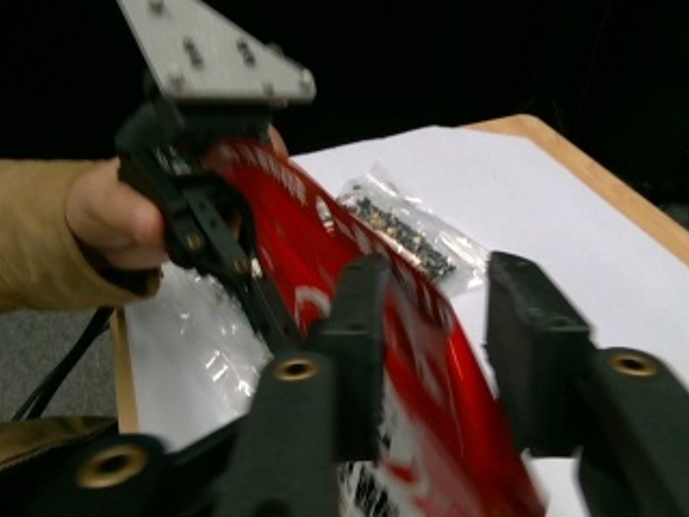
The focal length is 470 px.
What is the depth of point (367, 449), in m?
0.077
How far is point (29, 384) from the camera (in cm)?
103.9
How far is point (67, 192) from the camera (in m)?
0.249
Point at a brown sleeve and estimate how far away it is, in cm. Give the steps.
Position in the image: (16, 266)
Edge pixels: (49, 162), (49, 306)
Apparent size = 306 - 162 = 144 px
Physical size ≈ 8.8 cm
Depth = focal length × physical size / apparent size = 470 × 8.8 / 144 = 28.7 cm
